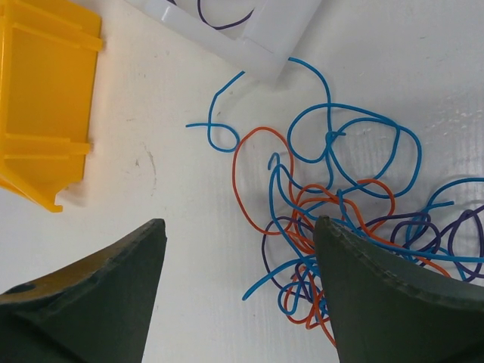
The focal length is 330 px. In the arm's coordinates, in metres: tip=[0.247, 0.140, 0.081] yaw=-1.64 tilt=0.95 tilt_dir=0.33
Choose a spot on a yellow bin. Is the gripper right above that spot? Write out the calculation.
Yellow bin: pixel (13, 48)
Going straight down, the gripper lands at: (289, 209)
Gap right in the image ≈ -0.170 m
Gap up in the image ≈ 0.108 m
Image right, in the arm's axes = (cos(yaw), sin(yaw)) = (cos(-1.64), sin(-1.64)) = (-0.069, -0.998)
Image up, in the arm's axes = (-sin(yaw), cos(yaw)) = (0.998, -0.069)
Move = gap right × image right + gap up × image up = -0.170 × (-0.069, -0.998) + 0.108 × (0.998, -0.069) = (0.120, 0.162) m
Goal = tip + move = (0.247, 0.140) + (0.120, 0.162) = (0.367, 0.302) m
Distance to move = √(0.120² + 0.162²) = 0.202 m
Lined up (within 0.02 m)? 0.202 ≥ 0.02, so no
